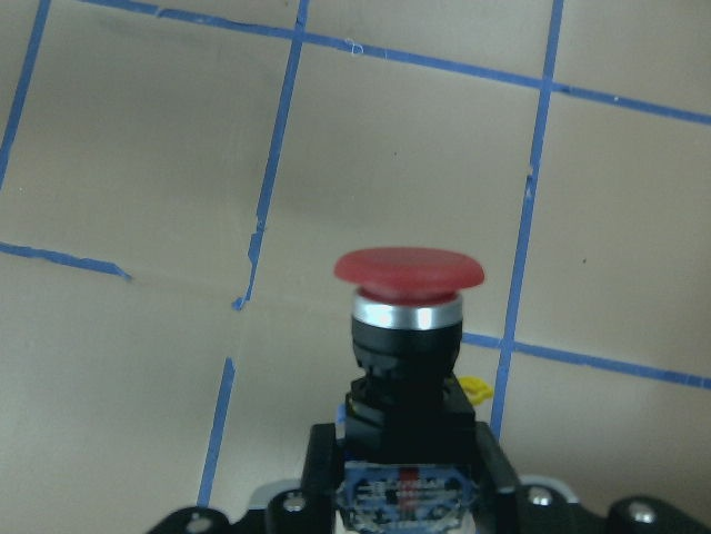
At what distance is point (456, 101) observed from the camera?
0.487 m

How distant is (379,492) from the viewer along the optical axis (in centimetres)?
13.4

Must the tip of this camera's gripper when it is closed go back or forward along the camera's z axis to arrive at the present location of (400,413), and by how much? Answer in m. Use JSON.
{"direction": "back", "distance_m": 0.028}

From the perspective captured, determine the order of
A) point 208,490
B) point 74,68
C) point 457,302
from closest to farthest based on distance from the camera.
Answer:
point 457,302, point 208,490, point 74,68

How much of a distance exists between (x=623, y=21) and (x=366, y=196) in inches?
12.10

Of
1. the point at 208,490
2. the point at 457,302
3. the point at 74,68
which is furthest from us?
the point at 74,68

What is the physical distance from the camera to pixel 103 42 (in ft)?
1.577

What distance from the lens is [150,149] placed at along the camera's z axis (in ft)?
1.548

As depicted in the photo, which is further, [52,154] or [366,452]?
[52,154]

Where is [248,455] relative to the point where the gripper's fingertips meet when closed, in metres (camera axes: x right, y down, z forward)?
(-0.108, 0.104, 0.286)

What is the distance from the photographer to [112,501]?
43.8 centimetres

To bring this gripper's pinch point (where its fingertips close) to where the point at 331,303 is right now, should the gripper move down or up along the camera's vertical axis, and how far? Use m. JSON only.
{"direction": "up", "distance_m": 0.027}

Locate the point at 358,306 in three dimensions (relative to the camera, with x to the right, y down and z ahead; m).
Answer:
(0.000, 0.010, 0.134)

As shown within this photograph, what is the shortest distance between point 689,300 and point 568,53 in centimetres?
25.9

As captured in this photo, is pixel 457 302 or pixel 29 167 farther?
pixel 29 167

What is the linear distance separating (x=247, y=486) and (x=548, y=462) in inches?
10.39

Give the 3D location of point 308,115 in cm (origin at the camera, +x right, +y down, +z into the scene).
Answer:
(-4.7, -14.3, 48.1)

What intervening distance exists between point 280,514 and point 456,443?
0.050 m

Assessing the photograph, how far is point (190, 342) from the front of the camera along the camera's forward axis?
455 mm

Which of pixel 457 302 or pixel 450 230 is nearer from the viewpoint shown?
pixel 457 302

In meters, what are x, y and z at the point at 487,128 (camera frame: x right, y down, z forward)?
(0.121, -0.132, 0.485)

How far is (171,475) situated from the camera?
442mm

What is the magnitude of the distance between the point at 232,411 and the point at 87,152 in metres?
0.268

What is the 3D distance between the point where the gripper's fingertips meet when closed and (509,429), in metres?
0.331

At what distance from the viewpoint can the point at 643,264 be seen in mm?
477

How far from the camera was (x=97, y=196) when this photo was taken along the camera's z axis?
1.527ft

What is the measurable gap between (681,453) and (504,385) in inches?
6.68
